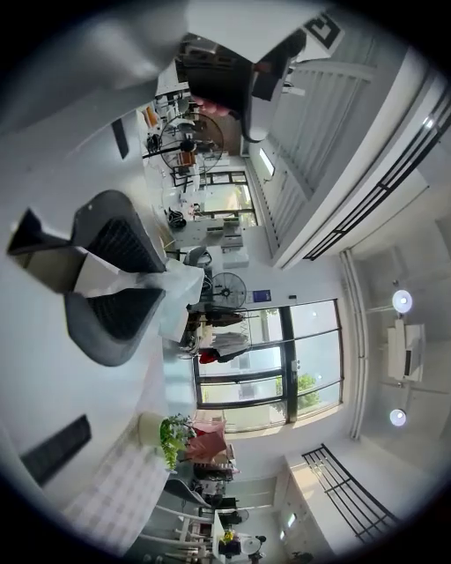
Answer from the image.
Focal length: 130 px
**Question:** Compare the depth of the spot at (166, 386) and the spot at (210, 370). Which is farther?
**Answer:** The spot at (210, 370)

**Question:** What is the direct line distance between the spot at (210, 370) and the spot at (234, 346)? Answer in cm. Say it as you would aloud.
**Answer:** One hundred sixteen centimetres

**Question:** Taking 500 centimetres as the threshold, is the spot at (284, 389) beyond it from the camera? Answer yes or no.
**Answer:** No

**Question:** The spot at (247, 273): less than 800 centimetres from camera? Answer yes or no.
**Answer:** Yes

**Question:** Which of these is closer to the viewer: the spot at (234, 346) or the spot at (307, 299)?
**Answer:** The spot at (234, 346)

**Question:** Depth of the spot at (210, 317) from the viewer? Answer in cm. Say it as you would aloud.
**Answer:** Three hundred three centimetres

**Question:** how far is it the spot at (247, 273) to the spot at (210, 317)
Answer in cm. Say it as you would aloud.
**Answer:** One hundred forty-nine centimetres

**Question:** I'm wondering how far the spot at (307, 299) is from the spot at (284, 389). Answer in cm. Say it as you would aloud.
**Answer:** Two hundred sixty-six centimetres

